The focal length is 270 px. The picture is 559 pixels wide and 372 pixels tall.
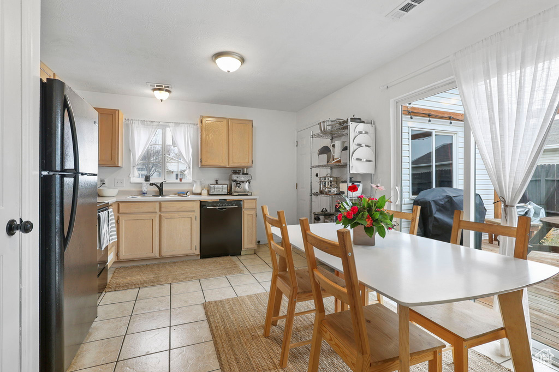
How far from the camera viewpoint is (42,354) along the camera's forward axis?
58.4 inches

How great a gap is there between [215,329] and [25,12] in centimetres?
228

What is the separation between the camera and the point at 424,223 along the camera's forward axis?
2.71m

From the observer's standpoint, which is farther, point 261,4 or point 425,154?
point 425,154

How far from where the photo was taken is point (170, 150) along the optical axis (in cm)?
458

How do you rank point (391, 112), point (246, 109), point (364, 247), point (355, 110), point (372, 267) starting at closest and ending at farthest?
point (372, 267) → point (364, 247) → point (391, 112) → point (355, 110) → point (246, 109)

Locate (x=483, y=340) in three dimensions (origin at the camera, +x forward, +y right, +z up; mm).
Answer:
(1243, 935, -707)

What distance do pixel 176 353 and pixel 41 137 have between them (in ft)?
5.22

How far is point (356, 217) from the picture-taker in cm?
165

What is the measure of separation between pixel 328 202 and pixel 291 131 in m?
1.74

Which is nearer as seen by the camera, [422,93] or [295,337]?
[295,337]

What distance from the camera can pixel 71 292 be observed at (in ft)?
5.60

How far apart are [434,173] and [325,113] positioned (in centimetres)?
211

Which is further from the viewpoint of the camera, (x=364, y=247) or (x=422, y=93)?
(x=422, y=93)

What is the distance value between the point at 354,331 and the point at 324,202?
3412mm

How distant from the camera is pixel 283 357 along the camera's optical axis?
67.1 inches

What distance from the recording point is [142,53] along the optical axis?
288cm

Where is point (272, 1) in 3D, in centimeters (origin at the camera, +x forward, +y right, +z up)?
(206, -6, 140)

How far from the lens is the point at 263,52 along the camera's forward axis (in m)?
2.86

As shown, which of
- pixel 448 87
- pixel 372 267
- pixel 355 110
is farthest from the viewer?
pixel 355 110

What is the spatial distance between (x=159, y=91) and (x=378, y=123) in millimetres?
3056

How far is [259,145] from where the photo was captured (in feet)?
16.6

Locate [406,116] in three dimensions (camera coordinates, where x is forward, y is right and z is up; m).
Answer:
(2.96, 1.39, 0.76)
